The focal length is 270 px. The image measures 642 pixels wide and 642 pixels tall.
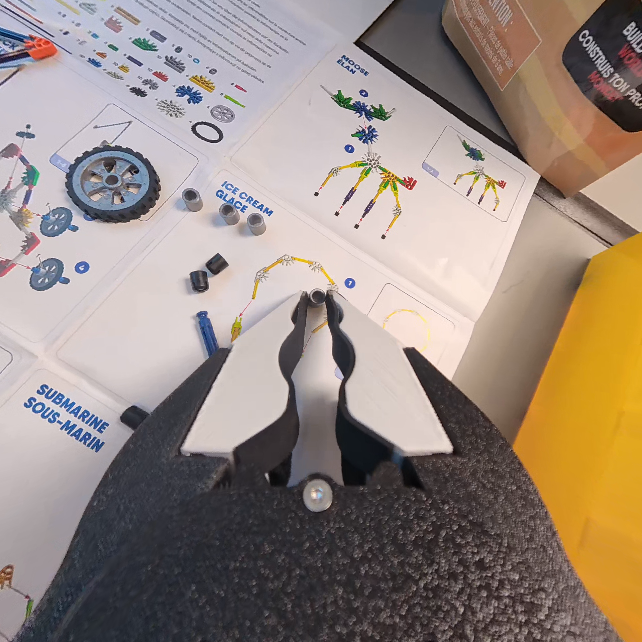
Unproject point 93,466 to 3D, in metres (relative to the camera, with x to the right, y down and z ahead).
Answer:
(-0.105, 0.067, 0.124)

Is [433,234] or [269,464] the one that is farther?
[433,234]

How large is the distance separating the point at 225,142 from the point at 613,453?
0.825ft

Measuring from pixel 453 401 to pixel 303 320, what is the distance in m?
0.067

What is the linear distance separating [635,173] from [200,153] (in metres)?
0.344

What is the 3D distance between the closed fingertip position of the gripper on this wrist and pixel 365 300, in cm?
2.9

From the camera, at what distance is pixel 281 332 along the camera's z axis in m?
0.102

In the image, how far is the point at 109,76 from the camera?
16.9cm

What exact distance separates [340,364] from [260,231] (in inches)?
3.75

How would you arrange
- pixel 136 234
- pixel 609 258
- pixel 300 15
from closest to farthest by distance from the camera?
pixel 136 234, pixel 609 258, pixel 300 15

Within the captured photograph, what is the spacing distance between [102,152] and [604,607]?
290 millimetres

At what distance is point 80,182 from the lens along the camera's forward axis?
0.147m

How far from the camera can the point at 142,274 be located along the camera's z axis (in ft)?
0.483

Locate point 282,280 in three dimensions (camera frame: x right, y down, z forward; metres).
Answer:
(-0.023, -0.024, 0.159)

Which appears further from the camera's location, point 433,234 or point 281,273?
point 433,234

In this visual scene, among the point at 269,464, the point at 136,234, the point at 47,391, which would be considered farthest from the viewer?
the point at 136,234

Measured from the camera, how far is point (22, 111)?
0.156 meters

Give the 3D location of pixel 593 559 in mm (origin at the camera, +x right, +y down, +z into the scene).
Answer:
(94, 83, 93)

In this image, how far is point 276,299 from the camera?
155 mm

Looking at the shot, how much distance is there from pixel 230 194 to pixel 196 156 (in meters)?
0.033

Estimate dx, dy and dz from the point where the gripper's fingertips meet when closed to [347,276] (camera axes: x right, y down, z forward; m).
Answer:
(0.017, -0.013, 0.013)

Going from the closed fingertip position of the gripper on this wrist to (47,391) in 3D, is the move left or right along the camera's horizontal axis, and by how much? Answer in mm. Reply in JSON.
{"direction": "left", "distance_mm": 130}

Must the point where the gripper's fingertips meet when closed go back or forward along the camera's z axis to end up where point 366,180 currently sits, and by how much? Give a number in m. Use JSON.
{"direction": "forward", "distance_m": 0.030}

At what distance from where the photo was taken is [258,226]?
152 mm

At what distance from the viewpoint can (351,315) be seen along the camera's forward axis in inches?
4.48

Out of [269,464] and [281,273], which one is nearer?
[269,464]

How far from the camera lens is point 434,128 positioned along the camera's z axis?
20.3cm
